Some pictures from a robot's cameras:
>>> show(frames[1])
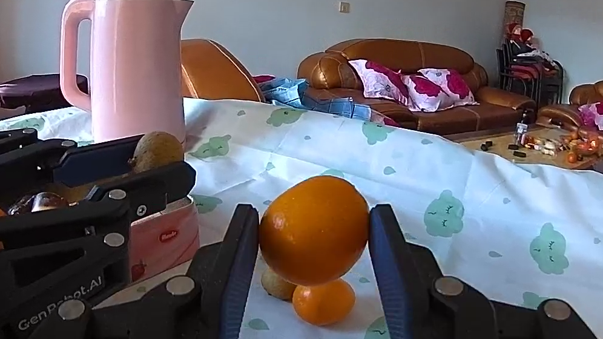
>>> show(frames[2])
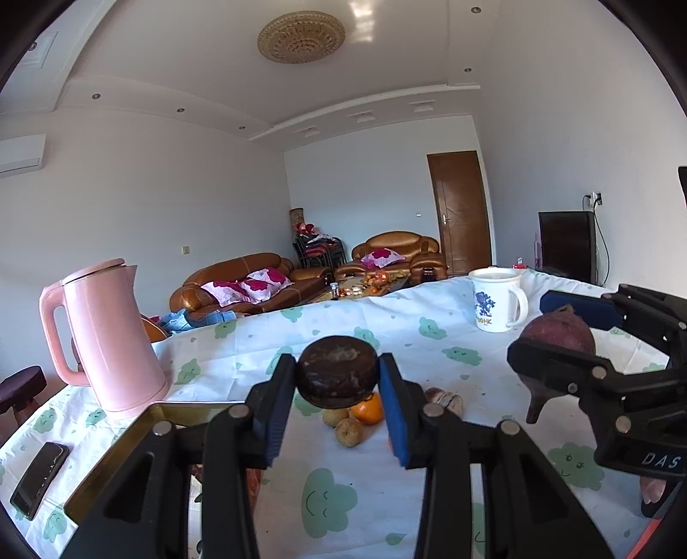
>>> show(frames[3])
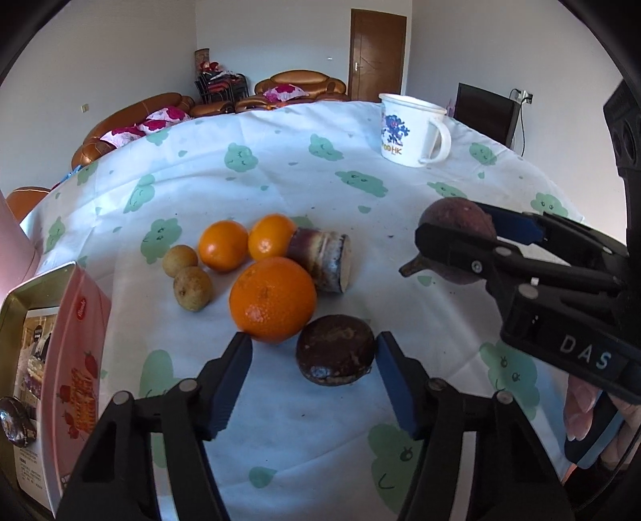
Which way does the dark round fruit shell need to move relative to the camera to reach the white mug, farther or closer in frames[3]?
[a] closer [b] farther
[b] farther
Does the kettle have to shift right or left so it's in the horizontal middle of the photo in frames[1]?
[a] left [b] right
[b] right
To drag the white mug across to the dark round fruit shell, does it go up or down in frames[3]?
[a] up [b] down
[b] down
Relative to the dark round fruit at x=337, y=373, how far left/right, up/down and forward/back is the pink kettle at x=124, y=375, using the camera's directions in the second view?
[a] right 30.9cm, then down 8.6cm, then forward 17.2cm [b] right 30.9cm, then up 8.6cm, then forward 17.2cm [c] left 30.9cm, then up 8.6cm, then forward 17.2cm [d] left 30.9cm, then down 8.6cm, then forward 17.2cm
[d] left 30.9cm, then down 8.6cm, then forward 17.2cm
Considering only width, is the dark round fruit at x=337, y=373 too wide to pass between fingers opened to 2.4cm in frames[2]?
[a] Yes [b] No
[a] Yes
